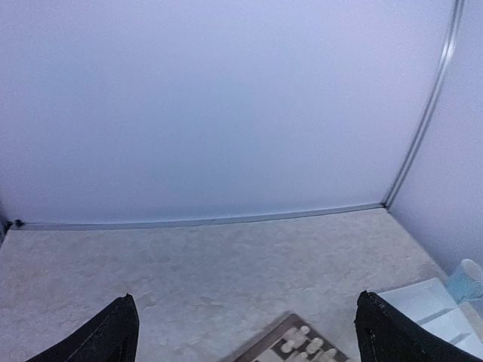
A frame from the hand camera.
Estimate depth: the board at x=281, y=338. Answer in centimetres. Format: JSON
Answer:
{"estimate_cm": 37.6}
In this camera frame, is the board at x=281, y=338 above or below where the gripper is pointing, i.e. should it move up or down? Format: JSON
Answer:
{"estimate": "down"}
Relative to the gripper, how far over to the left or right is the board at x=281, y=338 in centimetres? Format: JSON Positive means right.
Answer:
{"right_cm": 6.2}
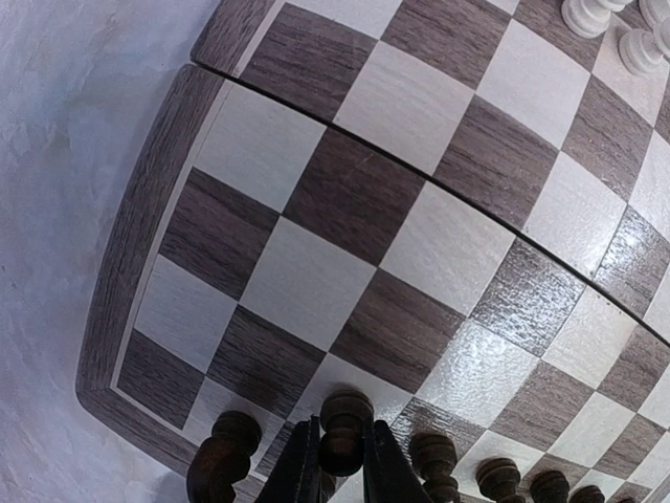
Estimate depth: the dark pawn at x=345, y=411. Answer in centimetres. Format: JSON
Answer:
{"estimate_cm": 10.3}
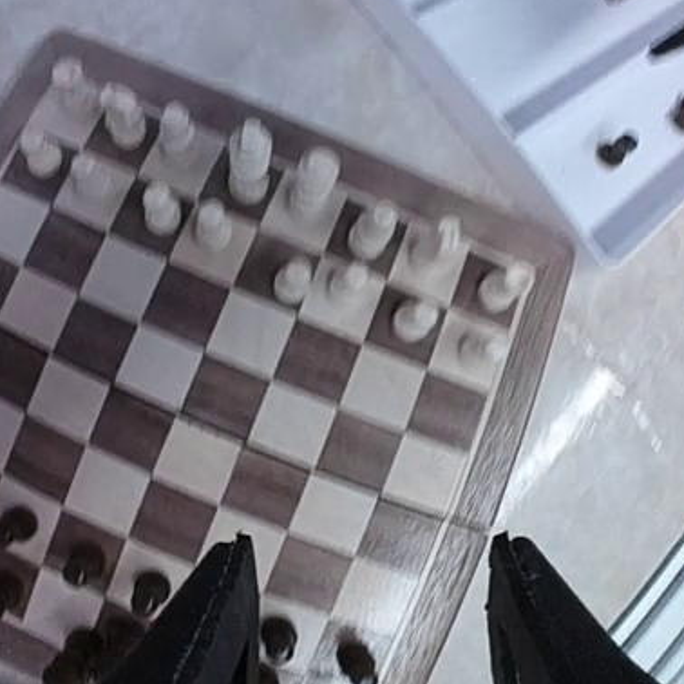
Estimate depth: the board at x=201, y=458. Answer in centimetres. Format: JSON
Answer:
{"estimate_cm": 25.0}
